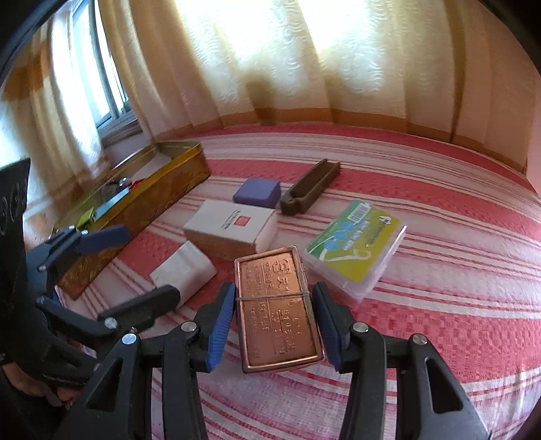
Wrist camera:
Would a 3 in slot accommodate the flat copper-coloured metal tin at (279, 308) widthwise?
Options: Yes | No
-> Yes
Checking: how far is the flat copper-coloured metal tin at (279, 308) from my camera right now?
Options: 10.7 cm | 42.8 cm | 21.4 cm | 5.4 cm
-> 10.7 cm
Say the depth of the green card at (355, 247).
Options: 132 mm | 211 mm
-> 132 mm
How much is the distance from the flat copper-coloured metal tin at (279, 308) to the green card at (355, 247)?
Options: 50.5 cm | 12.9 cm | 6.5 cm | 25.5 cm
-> 6.5 cm
